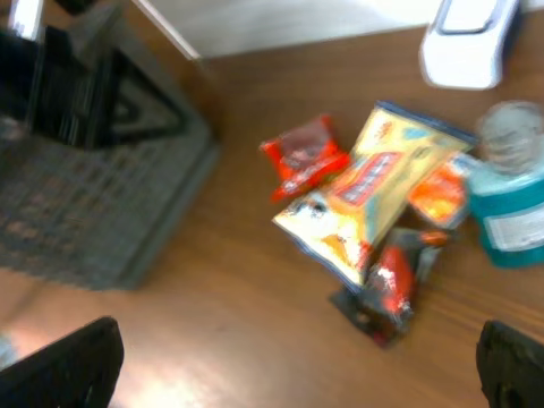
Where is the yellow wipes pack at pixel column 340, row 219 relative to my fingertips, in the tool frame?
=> 4.4 cm to the right, 11.2 cm down, 28.7 cm forward
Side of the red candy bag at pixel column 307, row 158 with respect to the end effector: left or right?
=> right
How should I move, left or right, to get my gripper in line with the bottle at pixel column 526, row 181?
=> right
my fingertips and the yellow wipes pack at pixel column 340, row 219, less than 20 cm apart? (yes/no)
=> no
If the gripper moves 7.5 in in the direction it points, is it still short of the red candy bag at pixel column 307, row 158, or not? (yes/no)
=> yes
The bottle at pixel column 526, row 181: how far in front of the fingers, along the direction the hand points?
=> around 14.3 cm
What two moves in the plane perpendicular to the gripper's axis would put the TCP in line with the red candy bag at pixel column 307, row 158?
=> 1.0 cm to the right, 8.6 cm down
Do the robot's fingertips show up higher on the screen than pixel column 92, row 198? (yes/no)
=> no
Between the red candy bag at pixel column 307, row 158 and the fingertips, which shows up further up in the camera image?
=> the red candy bag at pixel column 307, row 158
